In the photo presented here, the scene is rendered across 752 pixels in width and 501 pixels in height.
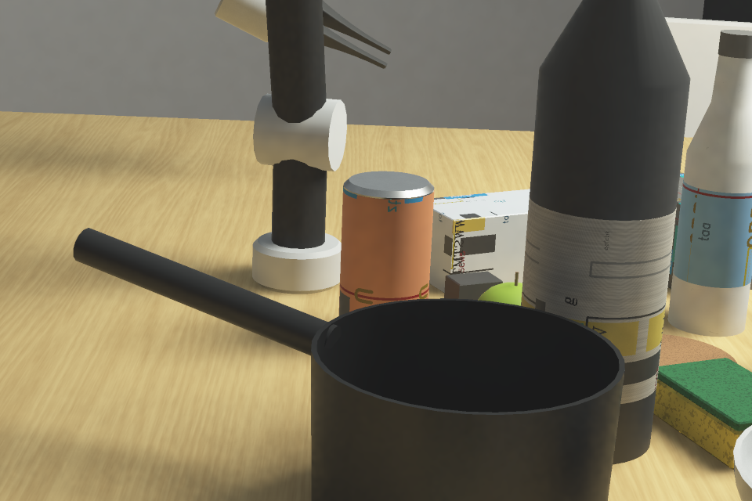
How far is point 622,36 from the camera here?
754mm

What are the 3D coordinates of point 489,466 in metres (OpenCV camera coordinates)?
(0.056, 0.106, 0.659)

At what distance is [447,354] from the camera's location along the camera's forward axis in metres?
0.818

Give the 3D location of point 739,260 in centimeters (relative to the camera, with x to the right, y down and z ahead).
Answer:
(27.7, 0.7, 102.5)

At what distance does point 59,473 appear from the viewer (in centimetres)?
77.9

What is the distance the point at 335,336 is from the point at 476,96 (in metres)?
4.166

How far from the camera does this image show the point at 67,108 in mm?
3985

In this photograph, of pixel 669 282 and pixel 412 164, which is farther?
pixel 412 164

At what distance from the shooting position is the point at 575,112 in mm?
761

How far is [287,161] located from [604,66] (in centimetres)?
38.4

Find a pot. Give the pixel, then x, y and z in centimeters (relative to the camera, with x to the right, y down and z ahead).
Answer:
(428, 373), at (3.2, 7.5, 82.0)

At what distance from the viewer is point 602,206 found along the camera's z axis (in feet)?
2.524

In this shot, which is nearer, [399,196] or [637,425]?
[637,425]

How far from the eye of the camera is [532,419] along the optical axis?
2.152 feet

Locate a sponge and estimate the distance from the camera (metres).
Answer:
(706, 403), 0.835 metres

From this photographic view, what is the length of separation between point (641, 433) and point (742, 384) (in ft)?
0.287

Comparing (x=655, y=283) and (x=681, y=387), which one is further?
(x=681, y=387)

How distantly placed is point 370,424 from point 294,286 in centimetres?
42.8

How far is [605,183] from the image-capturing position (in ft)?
2.510
